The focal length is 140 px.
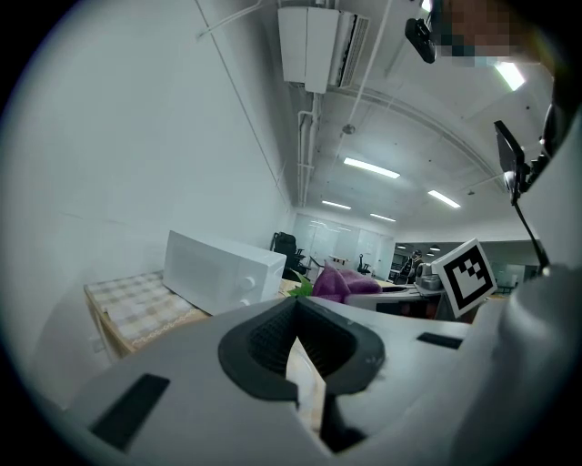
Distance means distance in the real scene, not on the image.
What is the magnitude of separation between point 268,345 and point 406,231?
717.6cm

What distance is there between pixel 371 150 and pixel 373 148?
0.257 feet

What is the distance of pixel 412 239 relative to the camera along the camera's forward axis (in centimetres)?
478.5

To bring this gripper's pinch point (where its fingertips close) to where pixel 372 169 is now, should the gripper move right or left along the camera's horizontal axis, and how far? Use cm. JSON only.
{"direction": "right", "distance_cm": 161.4}

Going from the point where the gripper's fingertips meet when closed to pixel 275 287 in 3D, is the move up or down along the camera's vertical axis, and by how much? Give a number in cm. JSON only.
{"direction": "down", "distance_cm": 17.8}

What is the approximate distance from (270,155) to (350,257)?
4888 millimetres

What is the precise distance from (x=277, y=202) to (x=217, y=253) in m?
2.940

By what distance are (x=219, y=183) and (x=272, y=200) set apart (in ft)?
5.787

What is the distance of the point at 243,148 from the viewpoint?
1.245 metres

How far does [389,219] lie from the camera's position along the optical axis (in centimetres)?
533.2

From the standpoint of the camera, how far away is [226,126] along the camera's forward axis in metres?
0.888

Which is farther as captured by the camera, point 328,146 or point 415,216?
point 415,216

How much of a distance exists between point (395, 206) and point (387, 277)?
10.154 feet

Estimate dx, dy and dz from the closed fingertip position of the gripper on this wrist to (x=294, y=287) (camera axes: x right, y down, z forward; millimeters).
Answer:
(2, 346, 834)

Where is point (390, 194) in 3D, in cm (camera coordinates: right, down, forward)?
(363.4, -138.9, 439.0)

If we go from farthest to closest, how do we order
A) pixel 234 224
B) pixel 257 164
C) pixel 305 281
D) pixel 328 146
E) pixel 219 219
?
pixel 328 146 > pixel 257 164 > pixel 234 224 > pixel 219 219 > pixel 305 281

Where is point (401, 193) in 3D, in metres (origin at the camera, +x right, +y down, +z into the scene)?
(3.899, -1.373, 4.085)

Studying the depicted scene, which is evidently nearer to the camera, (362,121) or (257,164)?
(257,164)

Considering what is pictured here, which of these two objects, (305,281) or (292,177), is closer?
(305,281)

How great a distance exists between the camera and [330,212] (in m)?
5.620

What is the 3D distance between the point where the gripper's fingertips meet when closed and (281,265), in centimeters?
48.4

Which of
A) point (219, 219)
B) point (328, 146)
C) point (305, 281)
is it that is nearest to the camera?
point (305, 281)

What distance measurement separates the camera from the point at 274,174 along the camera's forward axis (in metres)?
2.468

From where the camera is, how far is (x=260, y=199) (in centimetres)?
217.3

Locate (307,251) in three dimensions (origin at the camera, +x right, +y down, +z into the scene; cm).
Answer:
(60.1, 80.2, 541.9)

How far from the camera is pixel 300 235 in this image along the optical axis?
5.507 m

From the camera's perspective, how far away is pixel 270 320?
7.5 cm
